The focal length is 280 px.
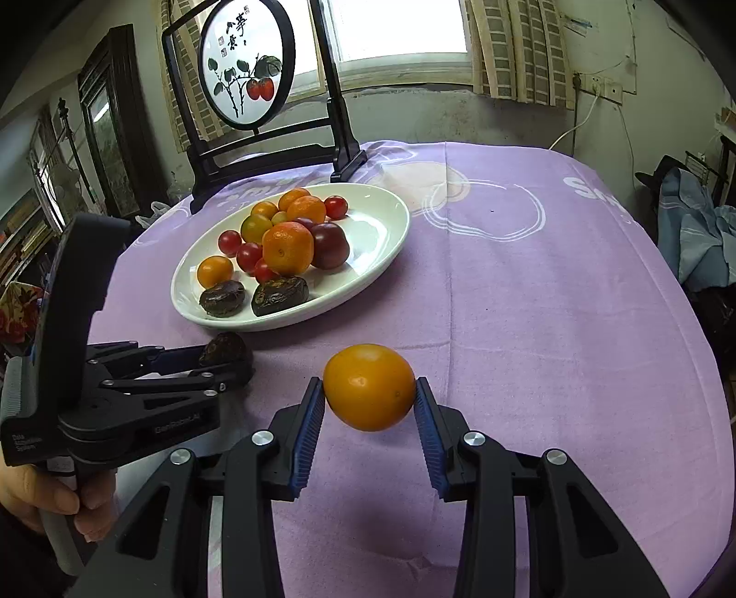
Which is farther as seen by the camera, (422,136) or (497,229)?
(422,136)

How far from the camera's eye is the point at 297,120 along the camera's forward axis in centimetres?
93.7

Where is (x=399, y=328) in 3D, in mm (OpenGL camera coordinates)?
(21, -11, -204)

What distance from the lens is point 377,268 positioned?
0.201 metres

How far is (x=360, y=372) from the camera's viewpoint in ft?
0.349

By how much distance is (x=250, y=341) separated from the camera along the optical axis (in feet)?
0.714

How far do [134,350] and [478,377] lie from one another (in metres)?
0.236

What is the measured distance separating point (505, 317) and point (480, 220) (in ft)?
0.443

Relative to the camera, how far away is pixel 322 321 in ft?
0.721

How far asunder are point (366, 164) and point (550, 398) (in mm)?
462

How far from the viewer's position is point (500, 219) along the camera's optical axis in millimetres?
272

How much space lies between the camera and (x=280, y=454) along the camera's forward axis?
0.239 ft

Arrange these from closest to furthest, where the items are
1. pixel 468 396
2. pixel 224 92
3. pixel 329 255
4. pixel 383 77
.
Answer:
1. pixel 468 396
2. pixel 329 255
3. pixel 224 92
4. pixel 383 77

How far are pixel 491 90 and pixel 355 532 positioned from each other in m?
0.930

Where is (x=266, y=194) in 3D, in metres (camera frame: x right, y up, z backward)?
(-0.175, 0.202, -0.430)

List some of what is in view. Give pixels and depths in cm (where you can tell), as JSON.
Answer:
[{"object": "plate", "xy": [382, 221], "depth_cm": 28.9}, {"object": "round orange tomato", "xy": [368, 384], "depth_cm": 10.4}, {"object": "round painted panel", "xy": [249, 69]}]

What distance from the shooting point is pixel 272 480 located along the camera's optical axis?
2.45 inches

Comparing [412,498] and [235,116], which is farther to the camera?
[235,116]
